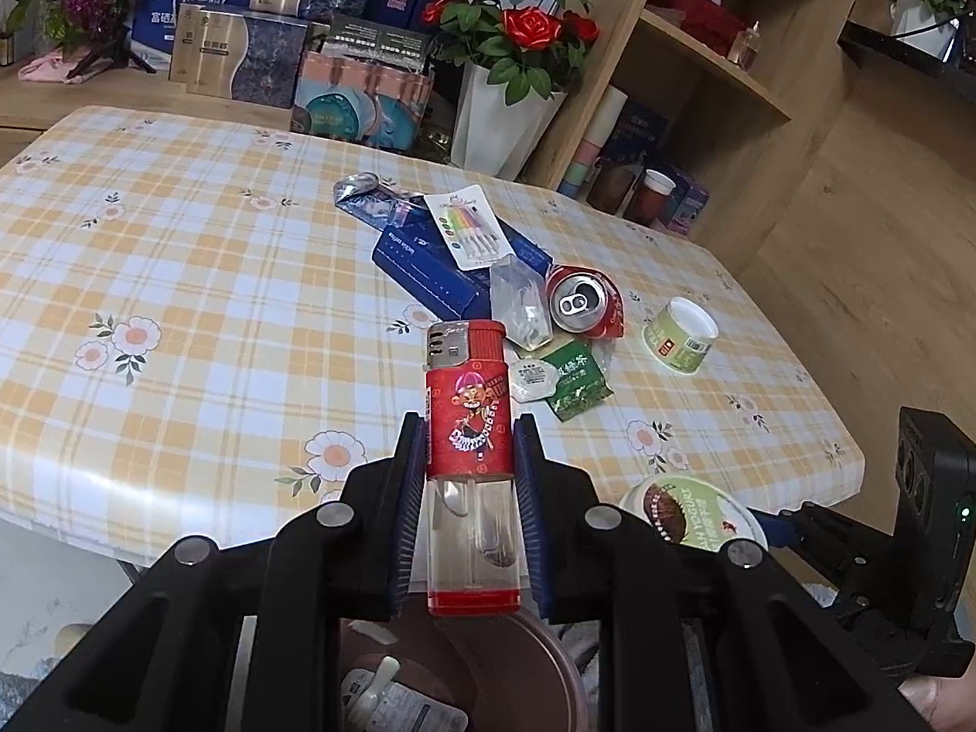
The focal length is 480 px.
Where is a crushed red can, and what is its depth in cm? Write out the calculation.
Location: (584, 304)
Opposite edges: (547, 302), (622, 302)
Apparent size = 622 - 547 = 75 px
Actual size ~ 7.0 cm
Depth = focal length * actual size / apparent size = 480 * 7.0 / 75 = 44.8 cm
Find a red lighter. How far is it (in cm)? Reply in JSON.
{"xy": [472, 463], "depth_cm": 11.6}
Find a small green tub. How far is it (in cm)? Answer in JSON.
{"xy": [680, 335], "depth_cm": 48.3}
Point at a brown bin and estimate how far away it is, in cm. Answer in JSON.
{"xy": [532, 687], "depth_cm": 37.2}
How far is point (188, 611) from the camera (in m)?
0.049
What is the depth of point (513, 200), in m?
0.700
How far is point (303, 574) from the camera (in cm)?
6.0
